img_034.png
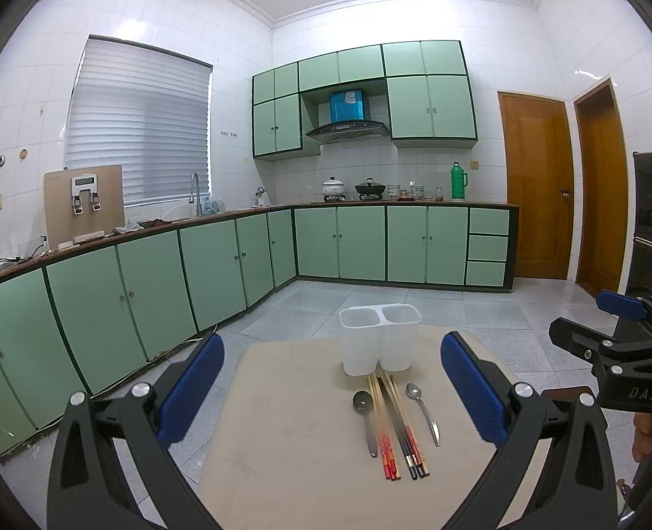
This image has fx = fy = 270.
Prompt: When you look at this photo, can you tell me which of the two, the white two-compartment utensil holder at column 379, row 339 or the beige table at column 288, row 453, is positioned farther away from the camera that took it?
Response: The white two-compartment utensil holder.

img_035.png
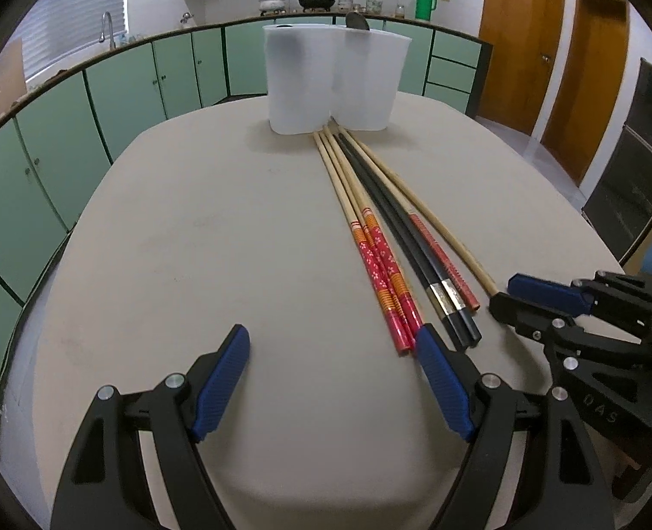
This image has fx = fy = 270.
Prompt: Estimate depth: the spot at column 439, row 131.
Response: About 0.29 m.

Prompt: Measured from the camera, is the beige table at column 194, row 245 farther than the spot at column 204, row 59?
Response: Nope.

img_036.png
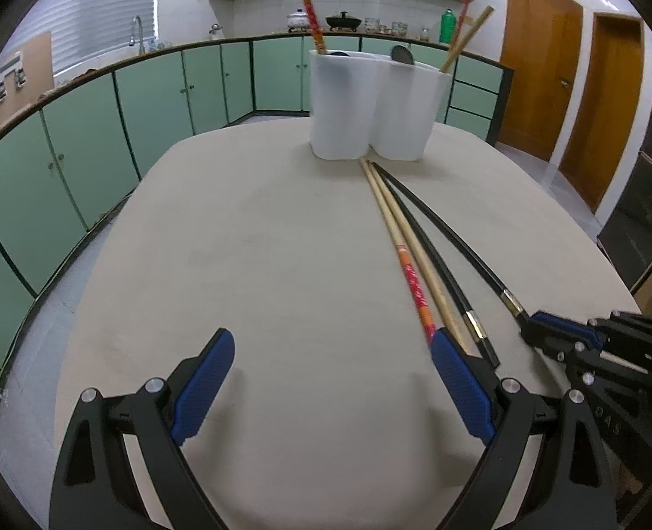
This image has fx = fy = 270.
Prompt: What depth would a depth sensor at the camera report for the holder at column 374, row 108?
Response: About 0.24 m.

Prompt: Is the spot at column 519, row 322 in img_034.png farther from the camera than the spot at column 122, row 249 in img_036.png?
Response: Yep.

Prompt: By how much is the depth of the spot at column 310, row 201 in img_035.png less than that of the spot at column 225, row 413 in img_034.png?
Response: 0.21 m.

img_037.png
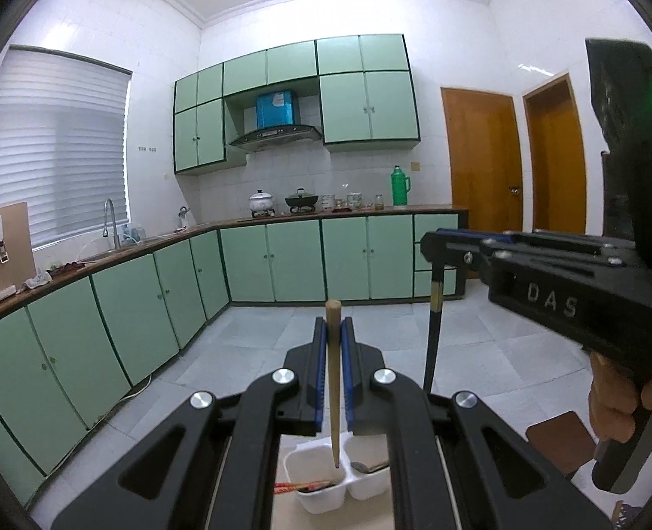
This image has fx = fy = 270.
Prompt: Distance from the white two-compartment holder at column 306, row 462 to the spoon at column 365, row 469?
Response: About 0.08 m.

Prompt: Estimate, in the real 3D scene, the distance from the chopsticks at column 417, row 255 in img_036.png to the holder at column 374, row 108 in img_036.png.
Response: About 0.17 m.

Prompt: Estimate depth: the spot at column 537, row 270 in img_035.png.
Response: About 0.15 m.

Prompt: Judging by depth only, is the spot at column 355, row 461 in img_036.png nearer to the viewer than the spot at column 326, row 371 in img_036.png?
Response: Yep.

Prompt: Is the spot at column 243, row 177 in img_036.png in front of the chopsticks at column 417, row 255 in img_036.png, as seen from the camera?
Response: Nope.

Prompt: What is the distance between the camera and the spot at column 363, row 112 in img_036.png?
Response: About 0.24 m.

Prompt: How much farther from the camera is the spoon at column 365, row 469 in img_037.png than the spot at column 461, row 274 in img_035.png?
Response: 0.11 m.

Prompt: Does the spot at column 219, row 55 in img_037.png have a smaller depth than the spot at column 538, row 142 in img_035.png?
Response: Nope.

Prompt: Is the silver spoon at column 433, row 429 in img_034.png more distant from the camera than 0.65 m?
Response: Nope.

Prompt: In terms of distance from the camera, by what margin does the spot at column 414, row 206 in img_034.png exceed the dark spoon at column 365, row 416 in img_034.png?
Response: About 1.71 m.

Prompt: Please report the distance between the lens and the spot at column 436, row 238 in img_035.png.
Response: About 0.16 m.

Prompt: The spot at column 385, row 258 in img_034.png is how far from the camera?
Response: About 2.33 m.

